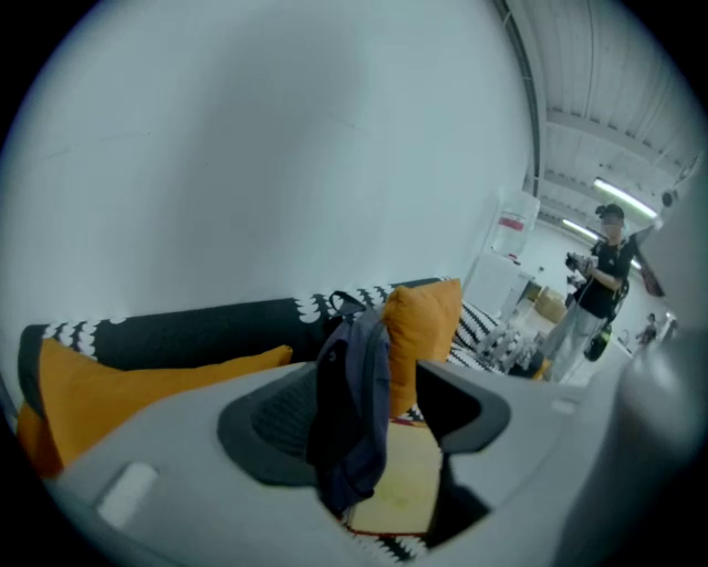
Estimate depth: point [458, 228]. (in centimeters)
74.2 cm.
How far does point [451, 163] lie from the point of view of this shot? (in centimeters)
49.0 cm.
From where the camera sits, does point [301, 154] lie nearer than point [328, 279]?
Yes.
What is the distance between the camera and point [228, 268]? (in centimeters)
28.0 cm.
Nearer to camera: point [215, 203], or point [279, 294]?
Point [215, 203].
